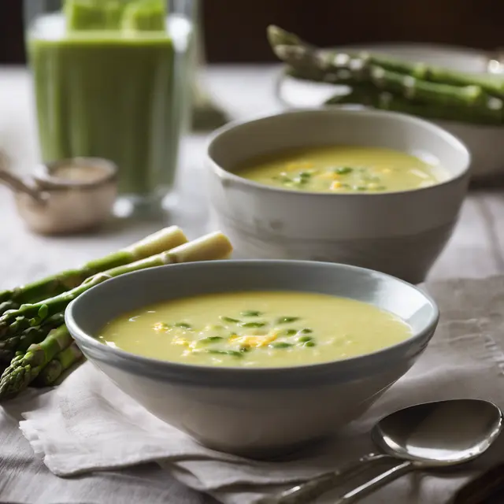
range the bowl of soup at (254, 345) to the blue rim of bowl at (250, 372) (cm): 5.4
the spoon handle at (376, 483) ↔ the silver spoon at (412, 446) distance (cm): 3.4
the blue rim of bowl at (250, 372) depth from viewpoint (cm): 61.0
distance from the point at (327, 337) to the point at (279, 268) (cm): 7.8
